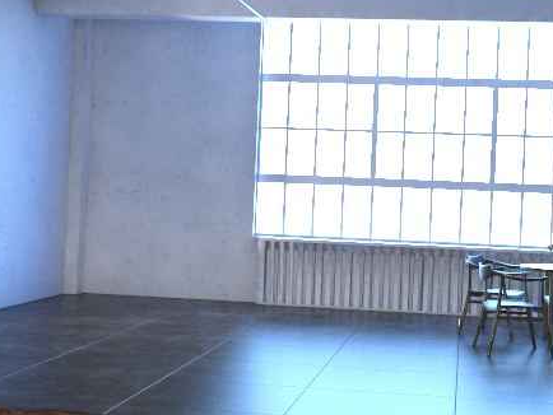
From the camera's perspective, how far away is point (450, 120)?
14403mm

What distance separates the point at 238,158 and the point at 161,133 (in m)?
1.10

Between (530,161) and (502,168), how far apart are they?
14.3 inches

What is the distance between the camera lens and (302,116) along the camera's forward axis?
580 inches

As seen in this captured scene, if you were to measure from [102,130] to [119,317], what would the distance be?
350 cm

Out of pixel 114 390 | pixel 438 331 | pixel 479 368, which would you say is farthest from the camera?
pixel 438 331

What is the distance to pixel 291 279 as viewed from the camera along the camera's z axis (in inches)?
567

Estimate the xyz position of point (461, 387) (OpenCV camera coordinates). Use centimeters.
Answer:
(143, 139, 870)

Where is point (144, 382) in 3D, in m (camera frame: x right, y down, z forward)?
(-0.97, 1.30, 8.39)

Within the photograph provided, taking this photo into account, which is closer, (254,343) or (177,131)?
(254,343)

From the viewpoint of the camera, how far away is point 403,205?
14.5 metres

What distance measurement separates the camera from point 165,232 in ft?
48.9

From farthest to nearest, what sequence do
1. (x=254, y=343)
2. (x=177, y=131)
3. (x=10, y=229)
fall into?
(x=177, y=131) → (x=10, y=229) → (x=254, y=343)

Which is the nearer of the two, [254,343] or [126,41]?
[254,343]

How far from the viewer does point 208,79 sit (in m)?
14.8

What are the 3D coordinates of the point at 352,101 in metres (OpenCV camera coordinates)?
(0.98, -1.38, 14.61)

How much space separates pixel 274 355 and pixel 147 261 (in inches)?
208

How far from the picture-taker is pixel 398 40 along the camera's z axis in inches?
571

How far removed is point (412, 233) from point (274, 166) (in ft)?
6.56

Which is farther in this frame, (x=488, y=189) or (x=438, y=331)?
(x=488, y=189)

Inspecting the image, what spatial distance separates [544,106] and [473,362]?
5.18 meters

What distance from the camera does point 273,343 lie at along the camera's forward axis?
10.8 metres

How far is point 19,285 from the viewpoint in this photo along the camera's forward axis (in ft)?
44.0
